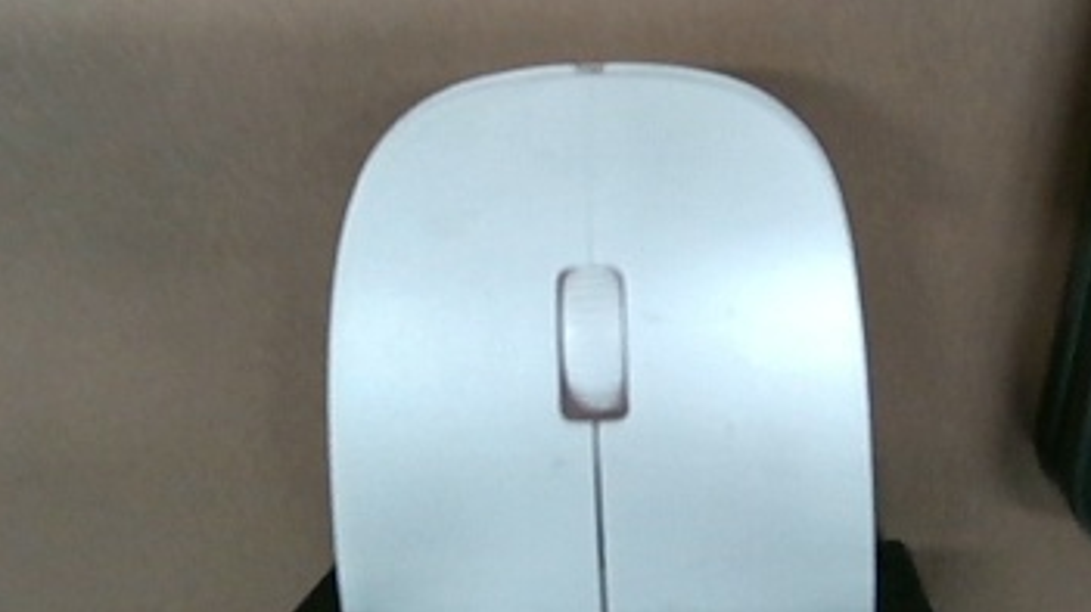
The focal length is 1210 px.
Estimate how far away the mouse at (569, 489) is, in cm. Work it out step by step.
Real size: about 5.8 cm
Endpoints: (334, 489), (871, 489)
Size in pixels = 871 - 334 = 537 px
Depth = focal length * real size / size in pixels = 1210 * 5.8 / 537 = 13.1 cm
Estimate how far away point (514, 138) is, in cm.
13.2
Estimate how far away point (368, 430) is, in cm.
13.1
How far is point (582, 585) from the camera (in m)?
0.131
